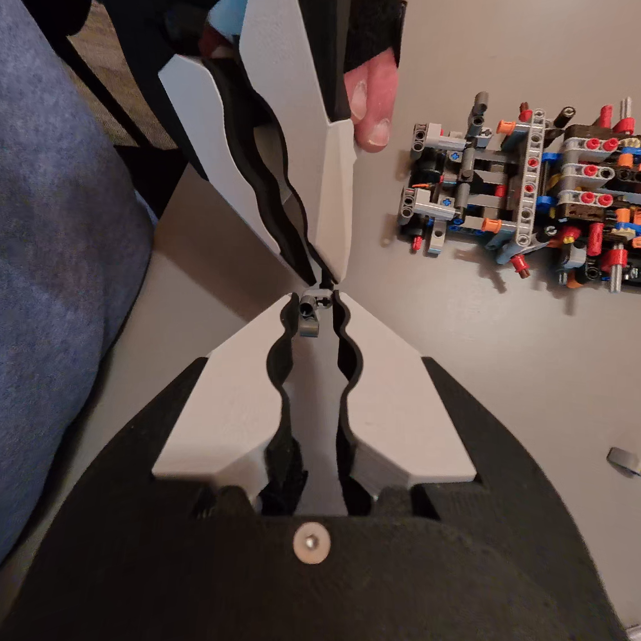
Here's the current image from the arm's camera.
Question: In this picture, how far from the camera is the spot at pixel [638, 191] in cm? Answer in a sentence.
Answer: The distance from the camera to the spot at pixel [638, 191] is 17.1 cm.

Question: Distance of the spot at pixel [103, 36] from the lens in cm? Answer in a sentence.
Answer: The camera sees the spot at pixel [103, 36] at a depth of 132.0 cm.

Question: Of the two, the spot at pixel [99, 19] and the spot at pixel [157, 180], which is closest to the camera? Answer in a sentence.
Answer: Of the two, the spot at pixel [99, 19] and the spot at pixel [157, 180], the one nearest the camera is the spot at pixel [157, 180].

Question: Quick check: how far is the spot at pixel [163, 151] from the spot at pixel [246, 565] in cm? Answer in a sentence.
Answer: distance from the spot at pixel [163, 151] to the spot at pixel [246, 565] is roughly 43.1 cm

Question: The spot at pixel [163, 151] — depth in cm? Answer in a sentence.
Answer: The distance from the camera to the spot at pixel [163, 151] is 36.6 cm.

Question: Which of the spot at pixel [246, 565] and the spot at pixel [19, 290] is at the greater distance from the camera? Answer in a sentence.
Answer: Checking the spot at pixel [246, 565] against the spot at pixel [19, 290], the farther from the camera turns out to be the spot at pixel [19, 290].

